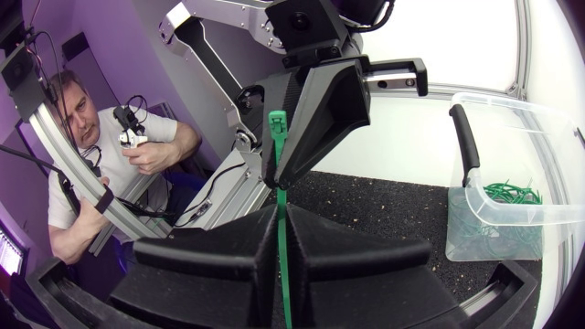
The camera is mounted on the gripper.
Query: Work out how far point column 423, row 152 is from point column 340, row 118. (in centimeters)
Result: 35.4
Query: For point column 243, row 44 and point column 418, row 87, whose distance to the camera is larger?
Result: point column 243, row 44
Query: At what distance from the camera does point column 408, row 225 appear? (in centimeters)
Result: 27.7
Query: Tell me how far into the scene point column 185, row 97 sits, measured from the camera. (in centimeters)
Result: 120.2
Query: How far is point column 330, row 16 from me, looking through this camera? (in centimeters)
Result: 12.7
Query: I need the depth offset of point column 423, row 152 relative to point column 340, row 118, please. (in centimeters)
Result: 23.5
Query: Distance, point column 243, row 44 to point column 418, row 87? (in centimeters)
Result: 170.4
